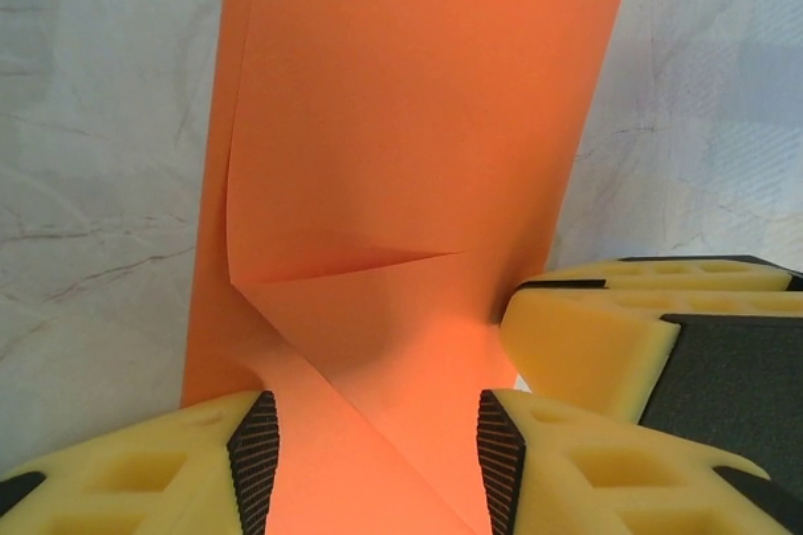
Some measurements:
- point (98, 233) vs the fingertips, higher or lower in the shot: higher
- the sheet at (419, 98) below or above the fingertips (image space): above
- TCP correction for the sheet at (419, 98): 1cm to the right; 5cm up
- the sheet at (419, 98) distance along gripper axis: 3cm
